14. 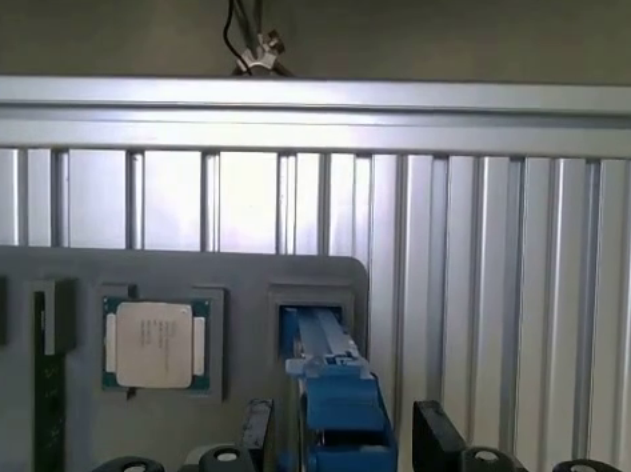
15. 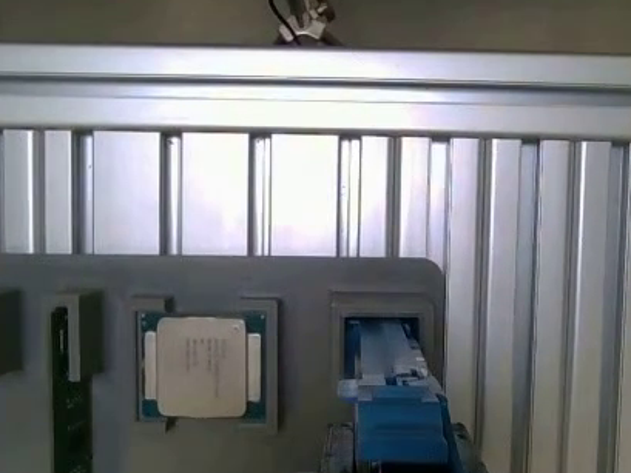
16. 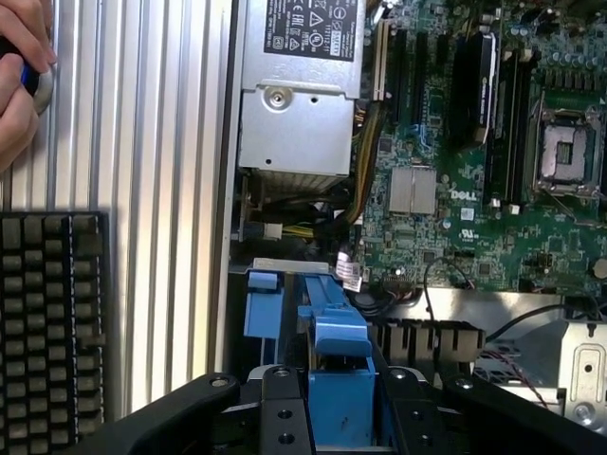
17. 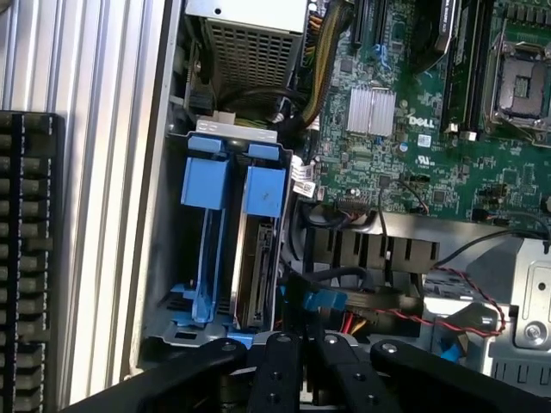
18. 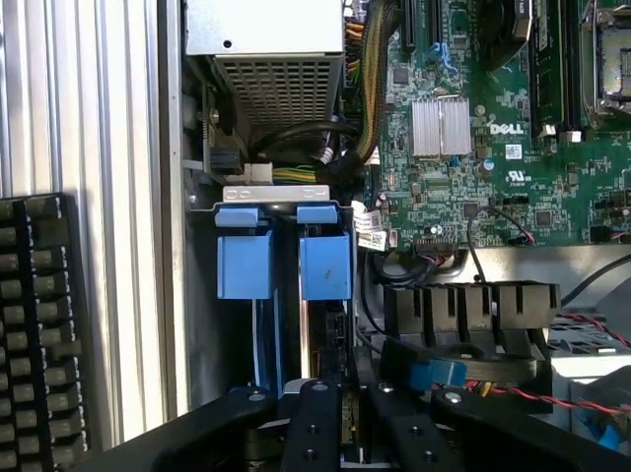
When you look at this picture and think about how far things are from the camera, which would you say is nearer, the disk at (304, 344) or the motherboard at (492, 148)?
The disk.
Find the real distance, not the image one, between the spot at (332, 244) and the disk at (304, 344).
About 4.7 cm.
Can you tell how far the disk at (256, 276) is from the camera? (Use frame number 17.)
About 19.6 cm.
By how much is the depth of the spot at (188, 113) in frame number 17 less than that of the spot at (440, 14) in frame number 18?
9.2 cm.
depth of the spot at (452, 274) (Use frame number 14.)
About 27.5 cm.
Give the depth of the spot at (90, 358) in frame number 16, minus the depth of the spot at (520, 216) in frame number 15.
7.4 cm.
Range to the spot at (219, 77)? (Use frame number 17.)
About 24.0 cm.
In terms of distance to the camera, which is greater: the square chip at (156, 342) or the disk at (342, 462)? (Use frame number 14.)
The square chip.
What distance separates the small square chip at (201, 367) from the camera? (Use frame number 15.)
About 24.9 cm.
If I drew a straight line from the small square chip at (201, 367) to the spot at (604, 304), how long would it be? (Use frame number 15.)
About 17.7 cm.
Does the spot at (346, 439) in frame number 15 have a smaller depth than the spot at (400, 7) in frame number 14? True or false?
True.
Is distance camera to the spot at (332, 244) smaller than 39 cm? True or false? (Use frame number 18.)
True.
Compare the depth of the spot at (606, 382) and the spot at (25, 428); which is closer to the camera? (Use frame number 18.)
The spot at (606, 382).
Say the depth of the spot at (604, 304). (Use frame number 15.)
About 26.2 cm.
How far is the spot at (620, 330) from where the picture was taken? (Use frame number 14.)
About 27.7 cm.
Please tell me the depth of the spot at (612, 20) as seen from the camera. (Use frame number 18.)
About 30.4 cm.
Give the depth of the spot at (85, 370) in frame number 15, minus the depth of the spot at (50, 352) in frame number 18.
-4.3 cm.
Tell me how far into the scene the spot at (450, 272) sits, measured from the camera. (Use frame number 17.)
About 35.7 cm.
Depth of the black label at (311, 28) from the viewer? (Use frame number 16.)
About 20.8 cm.
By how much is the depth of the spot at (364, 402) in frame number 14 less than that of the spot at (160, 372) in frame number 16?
27.0 cm.
